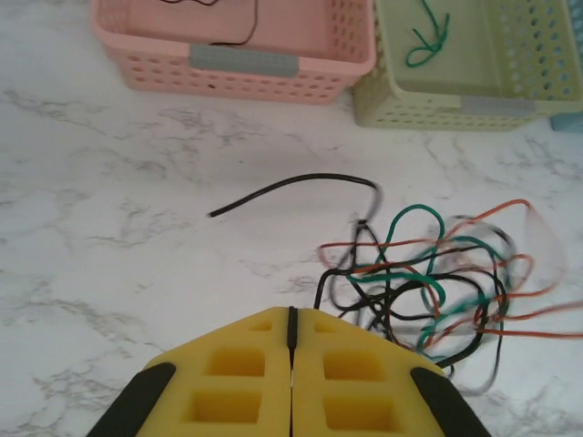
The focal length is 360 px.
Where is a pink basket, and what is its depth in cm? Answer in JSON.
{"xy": [332, 38], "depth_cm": 35.6}
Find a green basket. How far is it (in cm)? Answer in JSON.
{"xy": [505, 72], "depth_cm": 40.6}
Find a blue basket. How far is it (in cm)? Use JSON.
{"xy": [567, 122], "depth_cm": 40.6}
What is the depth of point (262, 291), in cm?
31.1
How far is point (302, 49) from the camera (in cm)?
36.0
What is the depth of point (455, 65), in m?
0.403
